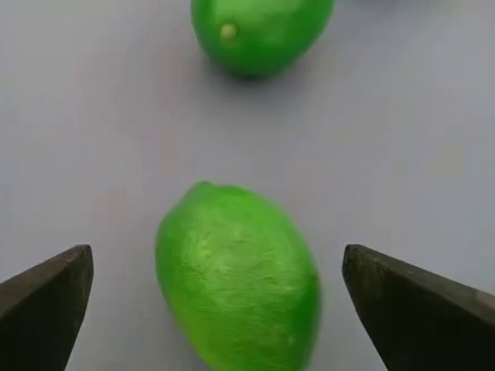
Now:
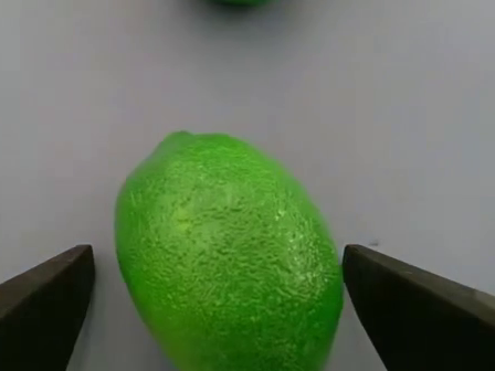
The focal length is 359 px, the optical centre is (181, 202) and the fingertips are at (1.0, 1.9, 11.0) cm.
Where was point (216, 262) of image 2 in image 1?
[227, 277]
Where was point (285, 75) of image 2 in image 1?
[293, 132]
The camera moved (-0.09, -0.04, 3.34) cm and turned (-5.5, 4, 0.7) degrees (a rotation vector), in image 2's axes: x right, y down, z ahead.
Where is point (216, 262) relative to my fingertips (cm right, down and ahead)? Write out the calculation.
In image 1: (227, 277)
Lens distortion: small
With the camera's turn undone = (227, 277) rotated by (5.5, -4, -0.7) degrees = (202, 241)
Parallax in y = 241 - 262 = -21 px
Pixels from centre = 241 - 202 = 39 px
Depth = (focal length * move down - pixels from centre * move ahead) / parallax = (359 * (-0.04) - 39 * 3.34) / (-21) = (-14.36 - 130.26) / (-21) = -144.62 / (-21) = 6.9 cm
Right of the camera = (x - centre x) * depth / focal length = (216 - 181) * 6.9 / 359 = 0.7 cm
Down from the camera = (y - centre y) * depth / focal length = (262 - 202) * 6.9 / 359 = 1.2 cm
Offset = (right, down, depth) - fingertips = (0.7, 1.2, 6.9) - (1.0, 1.9, 11.0) = (-0.3, -0.7, -4.1) cm
Between the fingers? no
